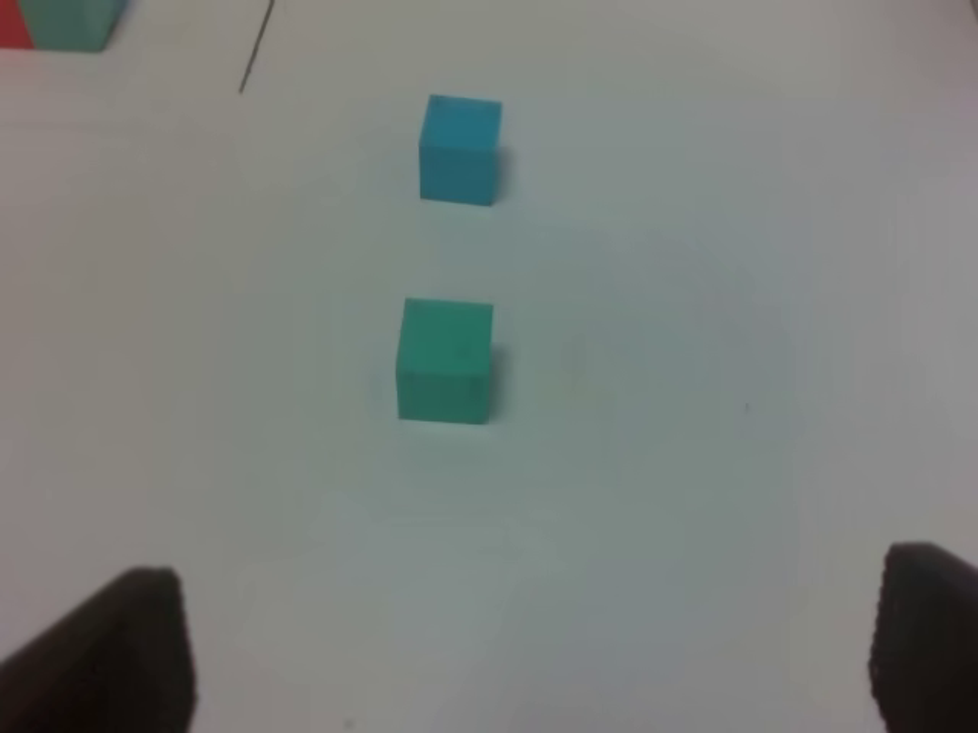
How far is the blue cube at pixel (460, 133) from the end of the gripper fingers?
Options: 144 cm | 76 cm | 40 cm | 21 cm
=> 40 cm
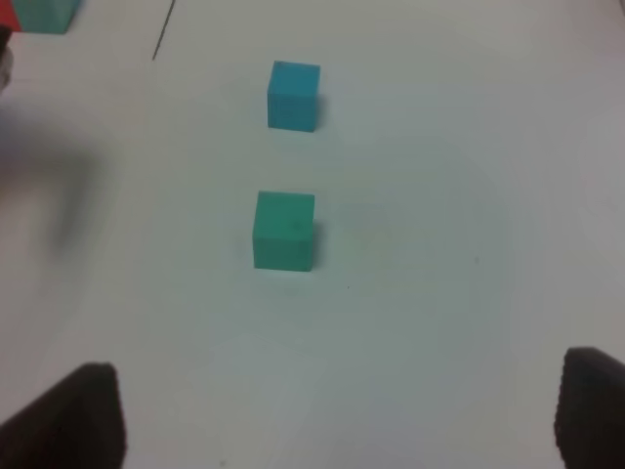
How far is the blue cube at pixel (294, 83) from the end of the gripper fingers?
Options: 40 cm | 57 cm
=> 40 cm
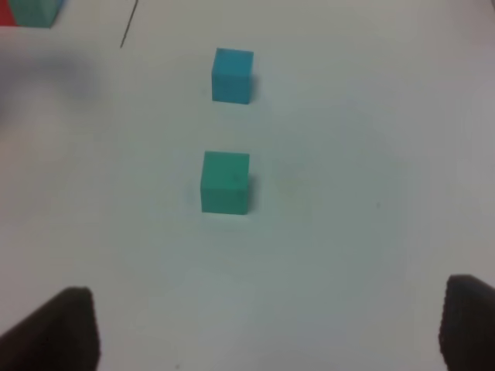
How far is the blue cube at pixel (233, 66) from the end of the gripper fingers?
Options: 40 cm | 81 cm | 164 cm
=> 40 cm
